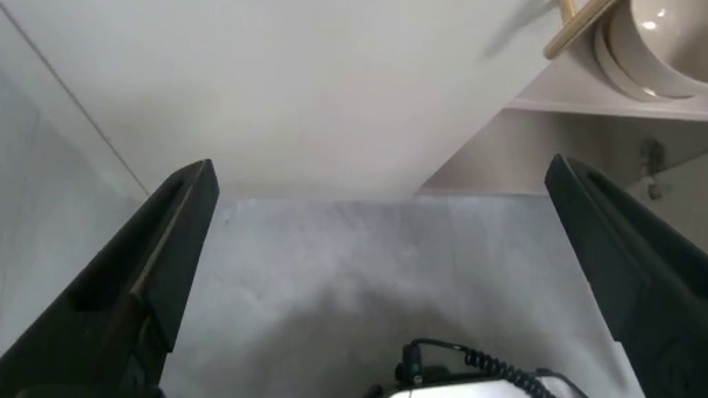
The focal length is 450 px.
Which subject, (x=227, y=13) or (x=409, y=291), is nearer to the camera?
(x=227, y=13)

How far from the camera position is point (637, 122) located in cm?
75.5

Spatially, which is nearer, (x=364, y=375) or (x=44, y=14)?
(x=44, y=14)

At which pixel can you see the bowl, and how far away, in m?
(682, 29), 0.538 m

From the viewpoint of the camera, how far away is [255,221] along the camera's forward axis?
0.799 m

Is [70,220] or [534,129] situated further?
[534,129]

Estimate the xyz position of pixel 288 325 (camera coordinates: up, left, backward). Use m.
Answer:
(-0.215, 0.111, -0.764)

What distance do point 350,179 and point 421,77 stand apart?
273 millimetres

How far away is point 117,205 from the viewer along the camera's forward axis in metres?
0.617

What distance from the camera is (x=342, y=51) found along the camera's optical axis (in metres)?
0.315

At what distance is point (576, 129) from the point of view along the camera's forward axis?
0.836 m

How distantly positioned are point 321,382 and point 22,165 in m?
0.556

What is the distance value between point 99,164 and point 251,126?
0.209 metres

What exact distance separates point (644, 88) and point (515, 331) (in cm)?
50.3

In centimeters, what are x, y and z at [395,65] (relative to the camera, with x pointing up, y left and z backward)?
(10.2, -3.2, -33.9)

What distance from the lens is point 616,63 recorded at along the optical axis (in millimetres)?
508

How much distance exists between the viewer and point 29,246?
1.273 feet

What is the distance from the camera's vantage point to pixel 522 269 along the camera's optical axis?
2.888 ft
